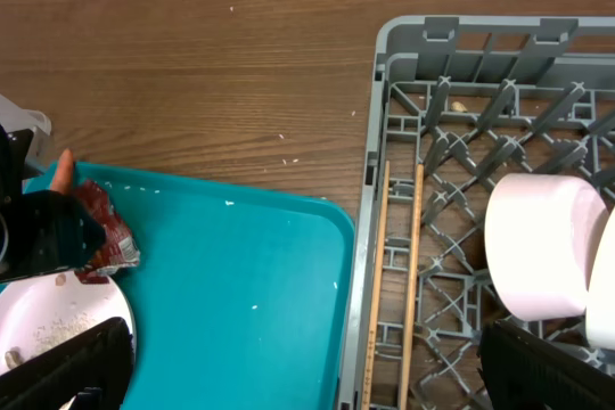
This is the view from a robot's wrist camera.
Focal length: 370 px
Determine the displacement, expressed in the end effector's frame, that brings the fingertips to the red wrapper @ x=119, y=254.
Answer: 19.8 centimetres left; 13.7 centimetres down; 25.5 centimetres forward
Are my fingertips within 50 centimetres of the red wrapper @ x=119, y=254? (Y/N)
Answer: Y
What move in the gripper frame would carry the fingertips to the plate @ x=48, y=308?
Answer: 29.3 centimetres left; 20.7 centimetres down; 25.3 centimetres forward
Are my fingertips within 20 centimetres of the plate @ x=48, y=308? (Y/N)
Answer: N
